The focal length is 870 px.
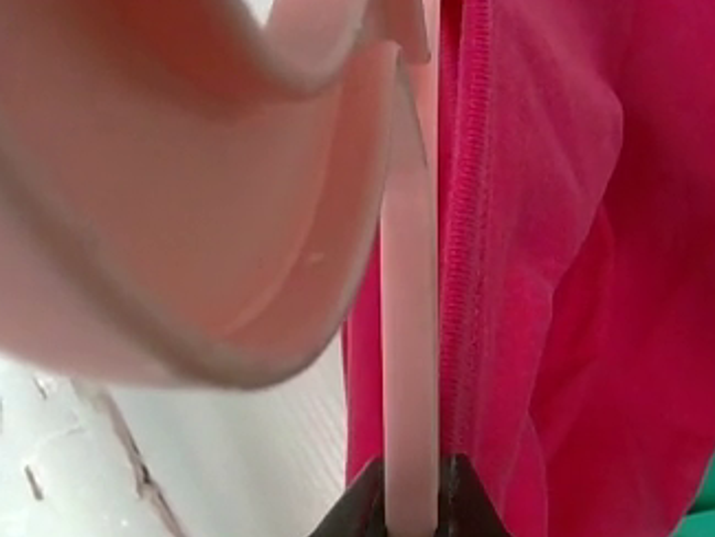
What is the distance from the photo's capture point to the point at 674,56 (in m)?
0.343

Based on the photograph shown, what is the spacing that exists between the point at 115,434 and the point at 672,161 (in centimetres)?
28.2

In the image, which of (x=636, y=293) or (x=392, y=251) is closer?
(x=392, y=251)

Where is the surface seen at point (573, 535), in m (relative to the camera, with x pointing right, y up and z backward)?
(0.085, -0.106, -0.330)

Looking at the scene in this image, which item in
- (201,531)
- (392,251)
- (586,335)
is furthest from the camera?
(201,531)

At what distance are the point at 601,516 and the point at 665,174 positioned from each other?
0.458ft

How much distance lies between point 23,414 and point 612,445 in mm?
282

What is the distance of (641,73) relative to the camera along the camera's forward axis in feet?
1.125

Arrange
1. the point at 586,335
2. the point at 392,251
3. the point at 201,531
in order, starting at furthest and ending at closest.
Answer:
the point at 201,531 > the point at 586,335 > the point at 392,251

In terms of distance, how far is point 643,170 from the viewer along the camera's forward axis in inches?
13.68

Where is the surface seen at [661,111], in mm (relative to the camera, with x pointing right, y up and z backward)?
(121, 63, -344)

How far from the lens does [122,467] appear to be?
0.421 meters

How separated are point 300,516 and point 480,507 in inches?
11.89

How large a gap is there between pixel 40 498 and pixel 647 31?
1.147 ft

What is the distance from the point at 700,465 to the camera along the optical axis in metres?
0.334

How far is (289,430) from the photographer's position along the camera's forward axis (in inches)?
15.81

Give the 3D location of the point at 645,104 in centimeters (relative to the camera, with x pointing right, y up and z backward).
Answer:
(11.5, 6.5, -34.4)

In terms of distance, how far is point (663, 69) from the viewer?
0.343m

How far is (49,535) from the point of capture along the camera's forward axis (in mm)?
430

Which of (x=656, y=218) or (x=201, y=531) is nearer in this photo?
(x=656, y=218)

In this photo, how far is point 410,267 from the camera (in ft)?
0.407

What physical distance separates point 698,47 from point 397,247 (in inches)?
10.54
